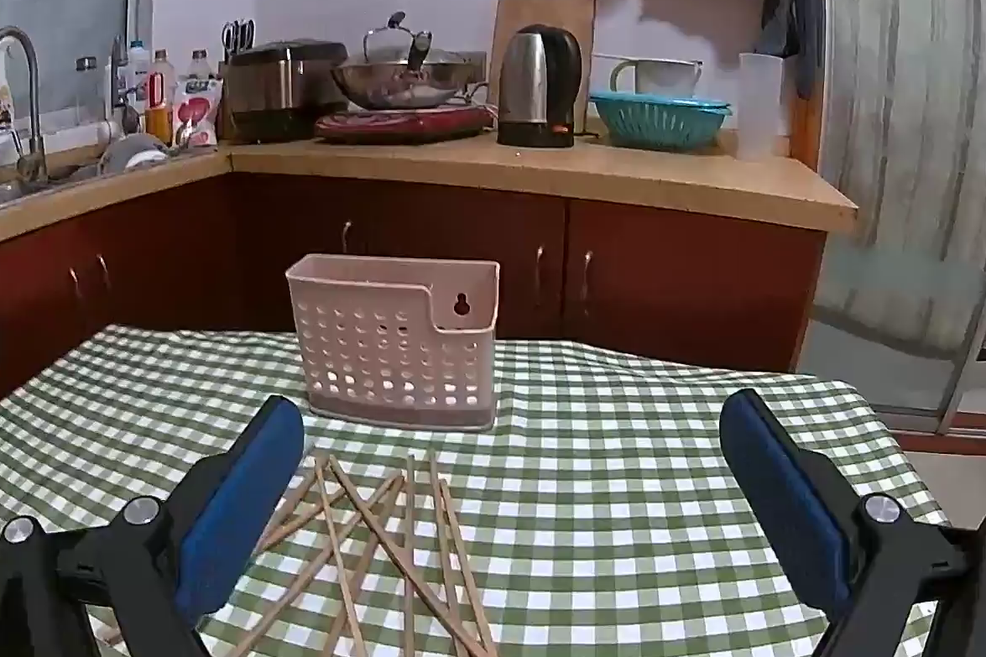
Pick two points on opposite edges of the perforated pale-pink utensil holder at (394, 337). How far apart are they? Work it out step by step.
Physical size ≈ 15.6 cm
Opposite edges: (386, 424), (394, 259)
Apparent size = √((394 - 386)² + (424 - 259)²) = 165 px
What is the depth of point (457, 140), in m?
1.04
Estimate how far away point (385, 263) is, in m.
0.47
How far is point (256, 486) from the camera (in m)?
0.09
